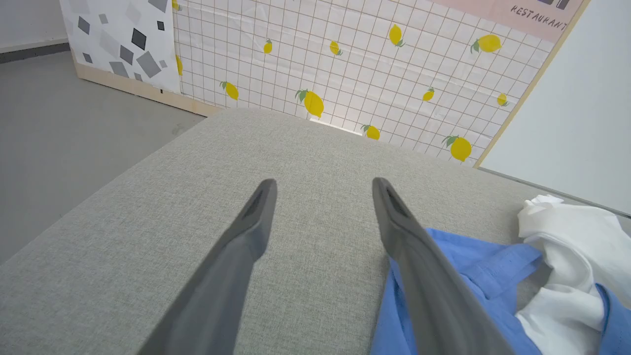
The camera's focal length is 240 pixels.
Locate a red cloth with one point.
I can't tell, because I don't see any red cloth.
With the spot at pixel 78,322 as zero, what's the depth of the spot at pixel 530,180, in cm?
96.5 centimetres more distance.
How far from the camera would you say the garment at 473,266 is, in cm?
22.6 centimetres.
